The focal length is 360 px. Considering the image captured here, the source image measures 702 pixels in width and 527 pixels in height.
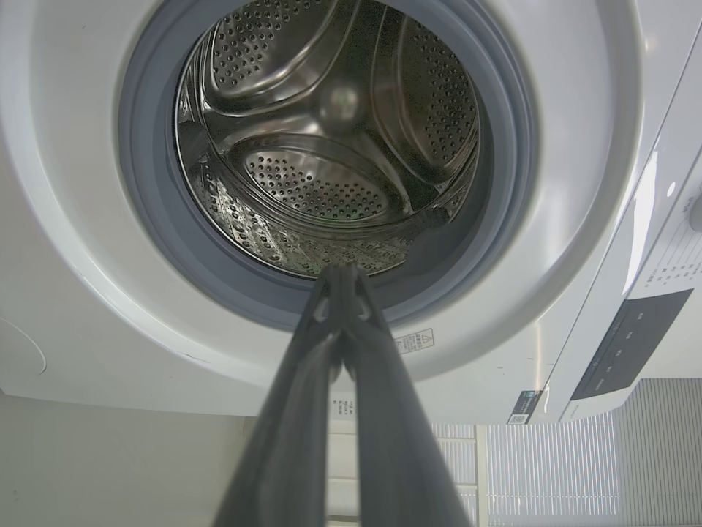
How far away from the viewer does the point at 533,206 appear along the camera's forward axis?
308mm

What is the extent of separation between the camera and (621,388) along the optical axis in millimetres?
430

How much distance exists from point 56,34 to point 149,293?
0.786 ft

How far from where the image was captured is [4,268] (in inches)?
13.70

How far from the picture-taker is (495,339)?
0.379 meters

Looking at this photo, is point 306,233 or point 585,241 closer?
point 585,241

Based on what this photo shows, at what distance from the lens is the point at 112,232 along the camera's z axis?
34.1 centimetres

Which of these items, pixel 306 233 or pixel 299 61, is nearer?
pixel 299 61

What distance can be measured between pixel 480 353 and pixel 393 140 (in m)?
0.422

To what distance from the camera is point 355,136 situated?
25.69 inches

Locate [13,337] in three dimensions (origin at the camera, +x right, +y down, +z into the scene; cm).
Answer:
(-39.2, 8.6, 40.7)

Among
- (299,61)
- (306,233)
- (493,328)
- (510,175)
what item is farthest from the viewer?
(306,233)

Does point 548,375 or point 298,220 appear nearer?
point 548,375

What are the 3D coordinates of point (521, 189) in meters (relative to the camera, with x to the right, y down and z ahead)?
(0.141, -0.061, 0.297)

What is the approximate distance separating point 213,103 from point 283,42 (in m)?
0.164

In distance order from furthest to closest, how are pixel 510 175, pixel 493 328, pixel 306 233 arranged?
1. pixel 306 233
2. pixel 493 328
3. pixel 510 175

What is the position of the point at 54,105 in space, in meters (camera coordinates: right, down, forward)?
(-0.237, -0.126, 0.276)

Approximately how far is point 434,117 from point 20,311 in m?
0.641

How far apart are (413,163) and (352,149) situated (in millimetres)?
118

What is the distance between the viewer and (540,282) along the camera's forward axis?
13.57 inches

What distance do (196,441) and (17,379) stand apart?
2.563ft

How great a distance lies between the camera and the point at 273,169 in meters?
0.691

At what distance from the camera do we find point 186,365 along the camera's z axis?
0.410m
